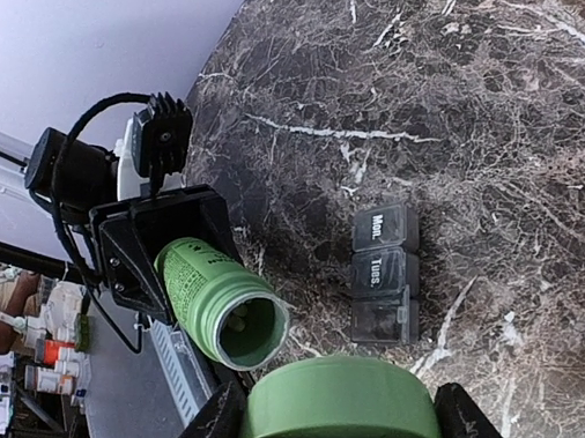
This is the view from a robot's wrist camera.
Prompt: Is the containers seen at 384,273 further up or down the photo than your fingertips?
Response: The containers seen at 384,273 is further up in the photo.

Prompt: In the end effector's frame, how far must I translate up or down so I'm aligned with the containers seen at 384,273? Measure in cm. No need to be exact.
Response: Move the gripper 5 centimeters down.

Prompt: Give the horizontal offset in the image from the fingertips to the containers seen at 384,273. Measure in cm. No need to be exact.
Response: Approximately 3 centimeters right.

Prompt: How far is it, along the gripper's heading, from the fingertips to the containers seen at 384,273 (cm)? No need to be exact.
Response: Close to 13 centimeters.

